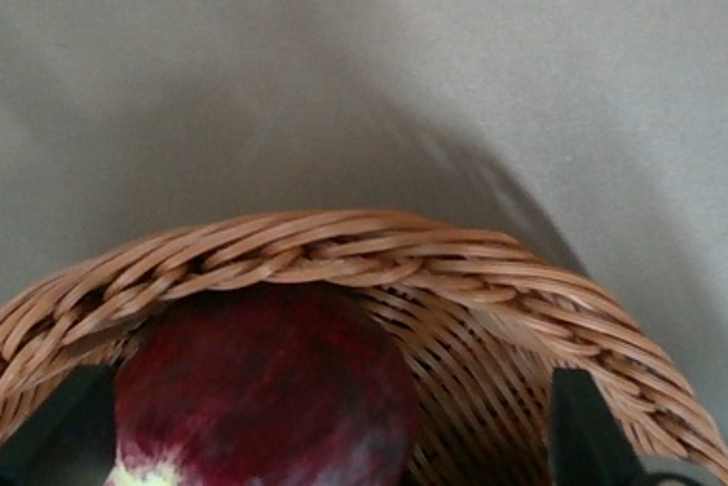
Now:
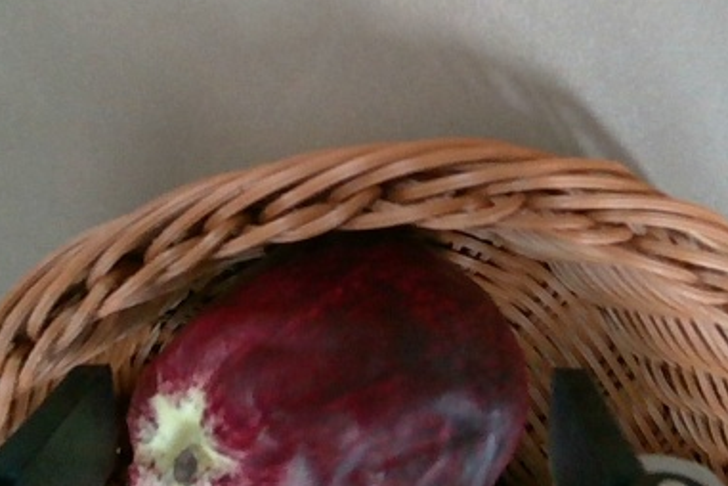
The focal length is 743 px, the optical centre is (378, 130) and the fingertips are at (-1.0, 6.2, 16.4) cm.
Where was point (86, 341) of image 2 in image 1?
[53, 361]
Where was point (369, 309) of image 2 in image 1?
[312, 368]
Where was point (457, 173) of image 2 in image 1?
[370, 238]
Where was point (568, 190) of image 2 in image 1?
[464, 256]
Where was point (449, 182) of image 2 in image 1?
[362, 245]
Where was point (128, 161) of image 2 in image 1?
[102, 198]
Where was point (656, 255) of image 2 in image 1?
[537, 313]
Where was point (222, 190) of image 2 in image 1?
[169, 245]
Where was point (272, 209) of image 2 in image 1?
[211, 261]
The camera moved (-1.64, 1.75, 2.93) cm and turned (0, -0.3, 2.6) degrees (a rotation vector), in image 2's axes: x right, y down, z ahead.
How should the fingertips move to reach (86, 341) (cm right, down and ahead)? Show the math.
Same point in image 1: (53, 361)
Lens distortion: small
With the camera's turn undone = (53, 361) rotated by (0, 0.3, -2.6) degrees = (68, 375)
Disparity in y = 375 - 341 = 34 px
Pixels from centre = 375 - 130 = 245 px
Depth = (focal length * move down - pixels from centre * move ahead) / disparity = (743 * 1.75 - 245 * 2.93) / 34 = (1300.25 - 717.85) / 34 = 582.4 / 34 = 17.1 cm
Right of the camera = (x - centre x) * depth / focal length = (86 - 378) * 17.1 / 743 = -6.7 cm
Down from the camera = (y - centre y) * depth / focal length = (341 - 130) * 17.1 / 743 = 4.9 cm
Offset = (right, down, depth) - fingertips = (-6.7, 4.9, 17.1) - (-1.0, 6.2, 16.4) = (-5.7, -1.3, 0.7) cm
If I closed now, would that point be between the fingertips? no
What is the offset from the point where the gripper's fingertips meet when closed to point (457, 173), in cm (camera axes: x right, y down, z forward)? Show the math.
Same point in image 1: (370, 238)
Lens distortion: small
With the camera's turn undone = (370, 238) rotated by (0, 0.3, -2.6) degrees = (379, 238)
Disparity in x = 379 - 457 = -78 px
Pixels from centre = 379 - 378 = 1 px
Depth = (focal length * move right - pixels from centre * move ahead) / disparity = (743 * (-1.64) - 1 * 2.93) / (-78) = (-1218.52 - 2.93) / (-78) = -1221.45 / (-78) = 15.7 cm
Right of the camera = (x - centre x) * depth / focal length = (457 - 378) * 15.7 / 743 = 1.7 cm
Down from the camera = (y - centre y) * depth / focal length = (173 - 130) * 15.7 / 743 = 0.9 cm
Offset = (right, down, depth) - fingertips = (1.7, 0.9, 15.7) - (-1.0, 6.2, 16.4) = (2.7, -5.3, -0.7) cm
If I closed now, would that point be between the fingertips? no
